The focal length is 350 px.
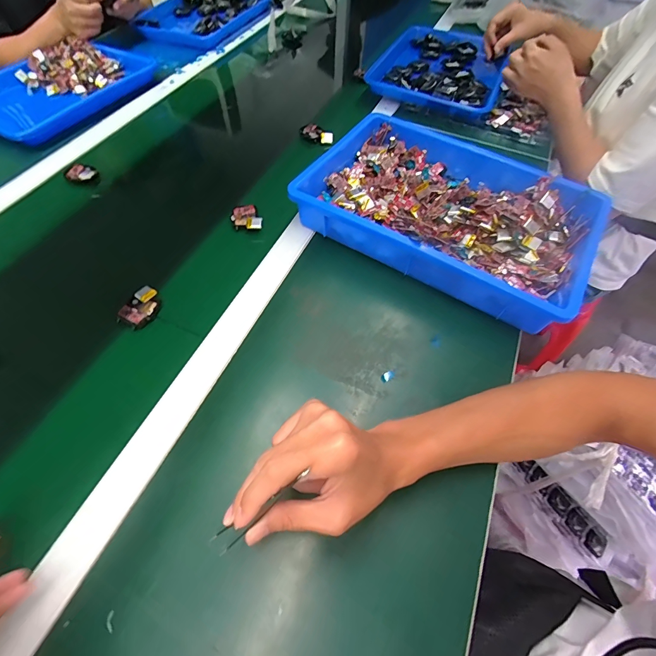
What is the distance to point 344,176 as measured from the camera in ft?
1.772

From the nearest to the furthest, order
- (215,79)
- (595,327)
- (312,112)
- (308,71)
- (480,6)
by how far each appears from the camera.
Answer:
1. (480,6)
2. (595,327)
3. (308,71)
4. (312,112)
5. (215,79)

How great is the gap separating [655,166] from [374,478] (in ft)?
2.129

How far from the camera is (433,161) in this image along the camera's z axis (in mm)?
566

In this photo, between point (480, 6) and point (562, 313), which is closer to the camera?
point (562, 313)

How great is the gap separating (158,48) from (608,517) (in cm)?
136.5

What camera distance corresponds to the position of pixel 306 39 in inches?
56.29

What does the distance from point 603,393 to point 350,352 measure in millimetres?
245

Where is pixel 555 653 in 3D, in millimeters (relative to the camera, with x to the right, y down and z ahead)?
(228, 326, 354)

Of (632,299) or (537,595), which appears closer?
(537,595)

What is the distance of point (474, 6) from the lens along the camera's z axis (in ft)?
3.011

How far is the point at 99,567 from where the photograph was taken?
11.22 inches

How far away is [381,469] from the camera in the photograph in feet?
0.903

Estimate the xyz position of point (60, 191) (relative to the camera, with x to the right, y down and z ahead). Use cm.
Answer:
(-41.3, -21.2, 54.8)

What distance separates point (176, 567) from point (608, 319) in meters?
1.498

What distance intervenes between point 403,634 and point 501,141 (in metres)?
0.751

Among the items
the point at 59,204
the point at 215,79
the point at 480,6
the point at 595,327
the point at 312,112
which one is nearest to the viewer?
the point at 59,204

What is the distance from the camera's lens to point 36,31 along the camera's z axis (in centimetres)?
77.9

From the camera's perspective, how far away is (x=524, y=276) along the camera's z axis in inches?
17.49

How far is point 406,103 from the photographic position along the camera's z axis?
681 mm

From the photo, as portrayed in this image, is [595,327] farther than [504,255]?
Yes

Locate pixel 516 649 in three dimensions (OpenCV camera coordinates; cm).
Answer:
(18.7, 31.9, 35.1)

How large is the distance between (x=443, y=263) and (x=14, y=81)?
912 mm
